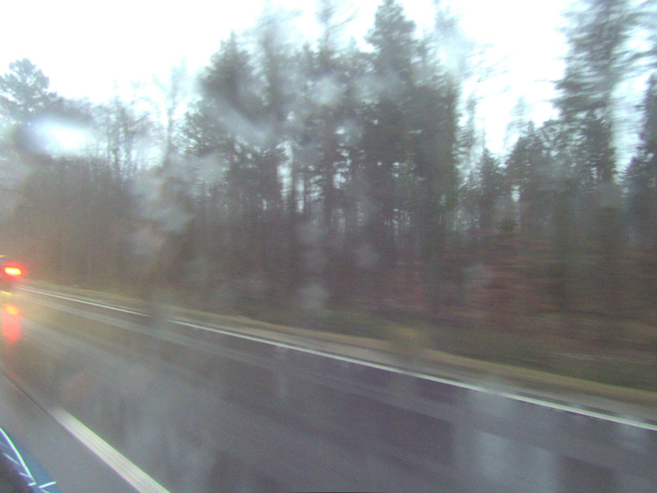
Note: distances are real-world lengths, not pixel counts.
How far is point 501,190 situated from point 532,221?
1.76 meters

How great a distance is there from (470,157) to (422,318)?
32.9 feet

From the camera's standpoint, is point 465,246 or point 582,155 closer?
point 465,246

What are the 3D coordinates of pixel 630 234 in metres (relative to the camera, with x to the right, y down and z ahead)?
(10.22, -0.39, 13.59)

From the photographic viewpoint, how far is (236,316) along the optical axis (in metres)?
16.7

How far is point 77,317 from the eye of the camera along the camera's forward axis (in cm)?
1036

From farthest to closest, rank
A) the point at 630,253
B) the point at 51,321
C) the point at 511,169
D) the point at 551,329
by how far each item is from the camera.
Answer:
the point at 551,329, the point at 511,169, the point at 630,253, the point at 51,321

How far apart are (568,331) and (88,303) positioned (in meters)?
18.5

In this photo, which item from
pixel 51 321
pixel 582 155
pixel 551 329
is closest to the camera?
pixel 51 321

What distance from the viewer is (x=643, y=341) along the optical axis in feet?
49.0

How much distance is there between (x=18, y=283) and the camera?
14049mm

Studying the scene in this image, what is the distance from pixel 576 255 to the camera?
17.2 m

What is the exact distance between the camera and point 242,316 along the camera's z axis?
1633 cm

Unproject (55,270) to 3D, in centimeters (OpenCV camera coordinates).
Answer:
(-2512, 218, 3842)

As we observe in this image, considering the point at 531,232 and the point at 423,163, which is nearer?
the point at 531,232

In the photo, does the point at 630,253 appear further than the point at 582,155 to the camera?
No

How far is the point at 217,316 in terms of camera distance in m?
16.8

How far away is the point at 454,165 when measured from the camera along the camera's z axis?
26.8 meters

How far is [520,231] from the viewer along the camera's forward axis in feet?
52.6

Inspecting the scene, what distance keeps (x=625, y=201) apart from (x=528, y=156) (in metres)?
4.66

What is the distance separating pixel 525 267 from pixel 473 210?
4.23 metres

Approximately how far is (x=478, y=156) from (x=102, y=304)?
1395 centimetres

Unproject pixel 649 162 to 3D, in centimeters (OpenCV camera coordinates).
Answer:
(1656, -420, 2067)
